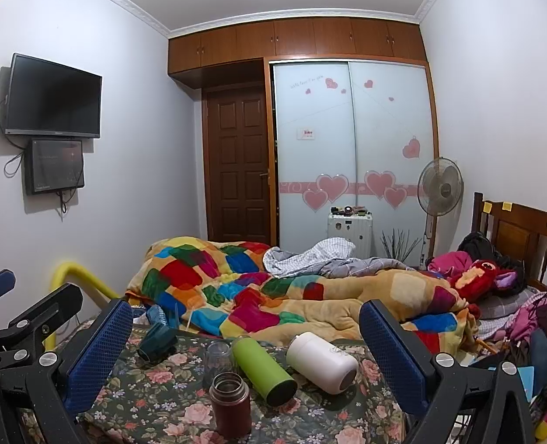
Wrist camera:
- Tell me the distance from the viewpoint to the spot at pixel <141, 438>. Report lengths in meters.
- Its depth is about 0.313 m.
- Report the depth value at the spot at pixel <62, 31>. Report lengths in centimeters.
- Somewhere near 96.2 cm.
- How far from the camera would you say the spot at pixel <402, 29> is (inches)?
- The spot at pixel <402, 29> sits about 75.5 in away.
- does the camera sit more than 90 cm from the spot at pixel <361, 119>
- yep
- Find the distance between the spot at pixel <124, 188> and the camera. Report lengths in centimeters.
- It's roughly 185.7 cm from the lens.
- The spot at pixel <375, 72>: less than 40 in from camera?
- nope
